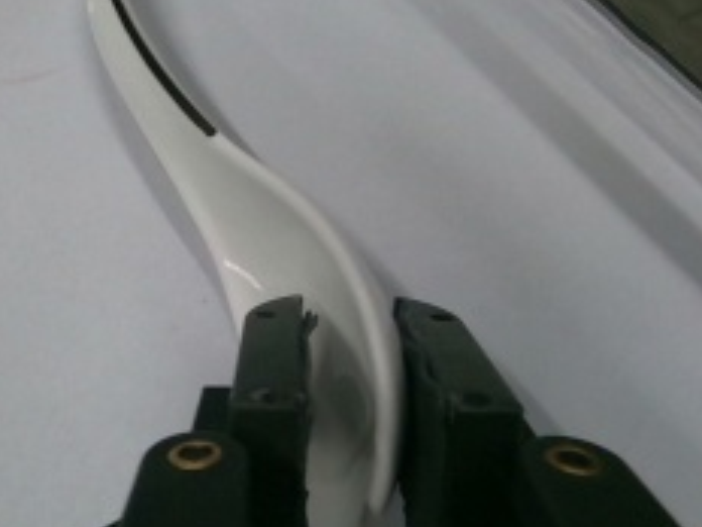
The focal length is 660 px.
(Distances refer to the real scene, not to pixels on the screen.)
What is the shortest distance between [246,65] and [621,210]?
0.264 ft

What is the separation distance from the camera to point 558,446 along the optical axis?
0.232 ft

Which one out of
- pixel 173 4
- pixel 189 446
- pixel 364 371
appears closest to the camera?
pixel 189 446

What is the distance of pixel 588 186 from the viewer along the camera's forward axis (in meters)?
0.133

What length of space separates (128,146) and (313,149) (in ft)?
0.123

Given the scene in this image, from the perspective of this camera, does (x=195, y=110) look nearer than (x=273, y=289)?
No

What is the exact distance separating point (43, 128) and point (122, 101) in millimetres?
17

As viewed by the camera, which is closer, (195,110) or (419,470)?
(419,470)

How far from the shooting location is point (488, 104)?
0.140 metres

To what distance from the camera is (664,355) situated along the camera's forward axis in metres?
0.121

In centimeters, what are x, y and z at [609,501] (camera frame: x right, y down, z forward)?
(2.4, 2.2, 6.3)

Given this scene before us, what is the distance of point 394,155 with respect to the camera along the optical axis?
0.134 m

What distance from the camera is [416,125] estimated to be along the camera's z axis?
137mm

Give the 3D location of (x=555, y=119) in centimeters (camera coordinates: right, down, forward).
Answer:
(4.0, -2.9, 13.9)

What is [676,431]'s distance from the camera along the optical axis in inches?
4.57

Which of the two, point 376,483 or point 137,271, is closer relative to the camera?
point 376,483

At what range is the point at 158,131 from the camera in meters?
0.129

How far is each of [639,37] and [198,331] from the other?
0.109m

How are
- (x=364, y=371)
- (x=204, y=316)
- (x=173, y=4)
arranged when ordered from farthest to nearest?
1. (x=173, y=4)
2. (x=204, y=316)
3. (x=364, y=371)

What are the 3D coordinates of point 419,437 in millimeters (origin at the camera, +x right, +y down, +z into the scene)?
(8, 21, 79)

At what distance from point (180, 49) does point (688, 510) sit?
13.0 cm

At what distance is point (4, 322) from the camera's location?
4.56 inches

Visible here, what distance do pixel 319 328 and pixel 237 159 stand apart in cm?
3.0
